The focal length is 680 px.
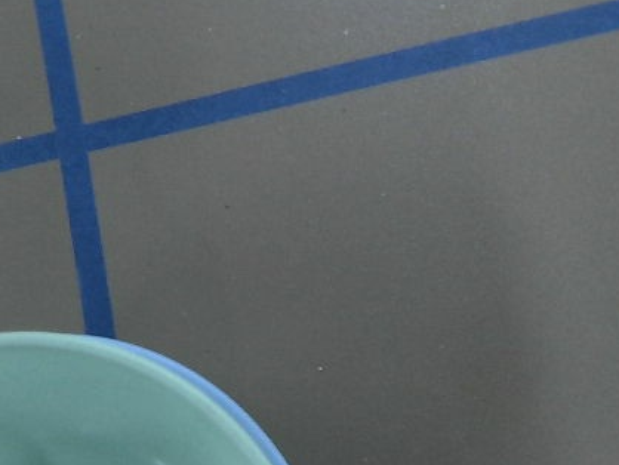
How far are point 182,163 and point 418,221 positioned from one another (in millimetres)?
79

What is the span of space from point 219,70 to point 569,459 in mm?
164

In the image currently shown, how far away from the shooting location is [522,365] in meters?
0.210

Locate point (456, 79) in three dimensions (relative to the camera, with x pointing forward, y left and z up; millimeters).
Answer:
(226, -47, 49)

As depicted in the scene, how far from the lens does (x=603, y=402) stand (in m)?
0.207

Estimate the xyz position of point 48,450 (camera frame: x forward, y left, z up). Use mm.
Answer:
(182, 72, -61)

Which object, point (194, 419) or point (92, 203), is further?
point (92, 203)

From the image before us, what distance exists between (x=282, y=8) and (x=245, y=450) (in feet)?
0.475

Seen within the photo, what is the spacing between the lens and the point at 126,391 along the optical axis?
0.575 feet

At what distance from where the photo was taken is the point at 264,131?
227mm

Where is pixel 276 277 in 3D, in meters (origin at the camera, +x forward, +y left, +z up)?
(0.219, 0.011, -0.015)

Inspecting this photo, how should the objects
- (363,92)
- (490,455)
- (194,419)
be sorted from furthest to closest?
(363,92)
(490,455)
(194,419)

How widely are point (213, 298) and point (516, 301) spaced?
0.308 ft

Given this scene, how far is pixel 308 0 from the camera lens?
0.233 m

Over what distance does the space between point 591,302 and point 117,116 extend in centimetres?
16.3

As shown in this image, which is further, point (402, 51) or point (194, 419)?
point (402, 51)

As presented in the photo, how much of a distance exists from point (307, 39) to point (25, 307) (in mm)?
130

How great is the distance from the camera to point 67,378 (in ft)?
0.563

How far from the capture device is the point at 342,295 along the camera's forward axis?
0.216m

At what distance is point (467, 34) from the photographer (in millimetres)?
228

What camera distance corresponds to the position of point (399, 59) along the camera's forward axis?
0.227 metres

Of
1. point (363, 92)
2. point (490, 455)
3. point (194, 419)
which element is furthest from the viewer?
point (363, 92)

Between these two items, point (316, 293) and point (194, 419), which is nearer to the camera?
point (194, 419)
